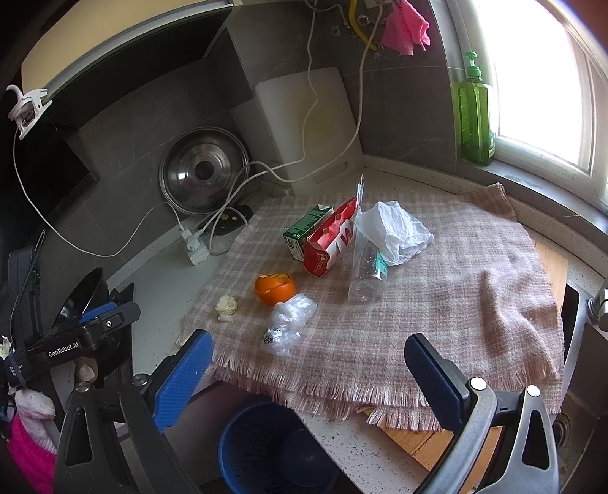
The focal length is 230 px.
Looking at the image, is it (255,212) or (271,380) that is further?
(255,212)

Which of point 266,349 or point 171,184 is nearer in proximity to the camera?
point 266,349

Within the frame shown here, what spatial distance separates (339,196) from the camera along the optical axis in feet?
1.923

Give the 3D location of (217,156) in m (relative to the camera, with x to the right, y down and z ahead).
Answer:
(-0.281, -0.334, 0.646)

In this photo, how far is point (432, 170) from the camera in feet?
1.721

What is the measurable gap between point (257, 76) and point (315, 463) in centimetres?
102.9

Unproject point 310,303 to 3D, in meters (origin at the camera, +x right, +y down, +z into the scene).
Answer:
(0.006, 0.061, 0.343)

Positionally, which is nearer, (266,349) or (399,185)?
(266,349)

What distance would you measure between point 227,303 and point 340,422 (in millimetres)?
279

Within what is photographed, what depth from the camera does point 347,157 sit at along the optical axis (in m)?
0.691

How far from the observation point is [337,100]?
24.07 inches

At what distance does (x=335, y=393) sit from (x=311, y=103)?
2.317 ft

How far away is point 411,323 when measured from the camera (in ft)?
0.908

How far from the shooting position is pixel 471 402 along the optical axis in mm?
55

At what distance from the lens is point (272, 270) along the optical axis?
450mm

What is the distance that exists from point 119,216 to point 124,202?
4.7 cm

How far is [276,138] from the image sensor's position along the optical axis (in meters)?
0.569
